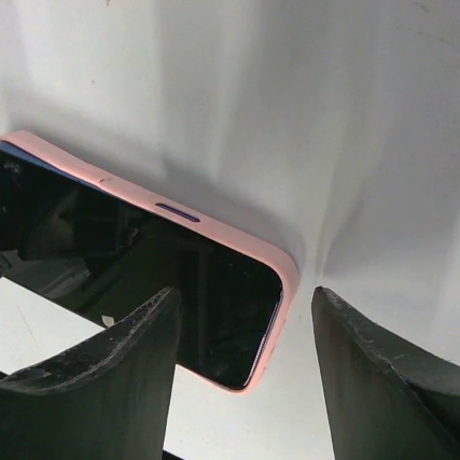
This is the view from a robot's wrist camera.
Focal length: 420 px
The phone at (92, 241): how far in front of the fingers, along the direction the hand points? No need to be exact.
That'd be 37 millimetres.
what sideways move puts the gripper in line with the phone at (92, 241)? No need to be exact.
I'd say 67 millimetres left.
